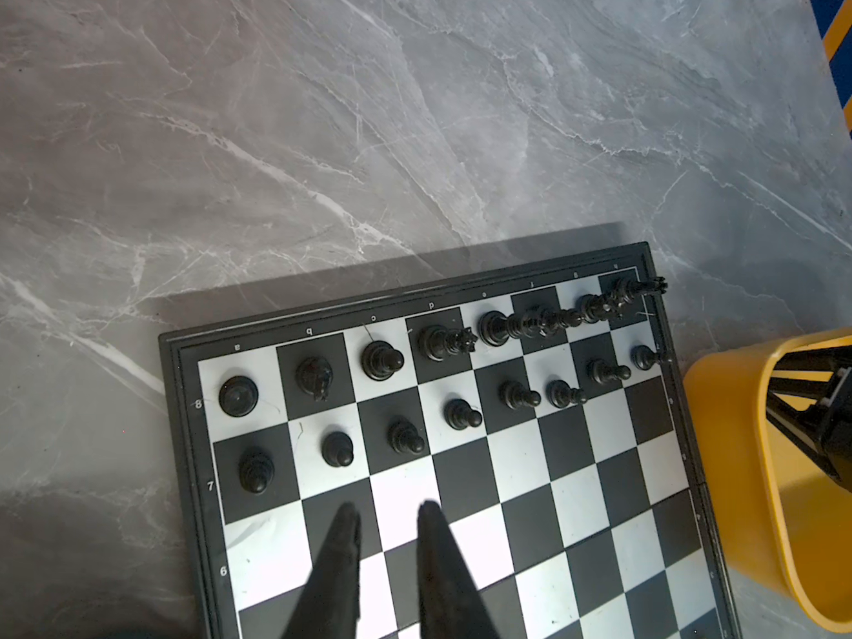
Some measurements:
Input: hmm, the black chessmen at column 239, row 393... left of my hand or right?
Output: left
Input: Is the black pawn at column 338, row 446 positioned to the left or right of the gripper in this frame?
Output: left
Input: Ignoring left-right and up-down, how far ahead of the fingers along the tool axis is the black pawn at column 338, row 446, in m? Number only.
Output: 0.093
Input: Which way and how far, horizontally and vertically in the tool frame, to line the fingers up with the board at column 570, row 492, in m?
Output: 0.112 to the right, 0.137 down
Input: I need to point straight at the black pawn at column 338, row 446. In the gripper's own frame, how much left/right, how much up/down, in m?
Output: 0.023 to the left, 0.074 down
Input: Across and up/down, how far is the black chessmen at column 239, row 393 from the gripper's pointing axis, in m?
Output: 0.068 to the left, 0.047 down
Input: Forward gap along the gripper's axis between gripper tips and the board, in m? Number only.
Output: 0.118
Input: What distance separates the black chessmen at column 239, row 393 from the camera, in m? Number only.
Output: 0.202
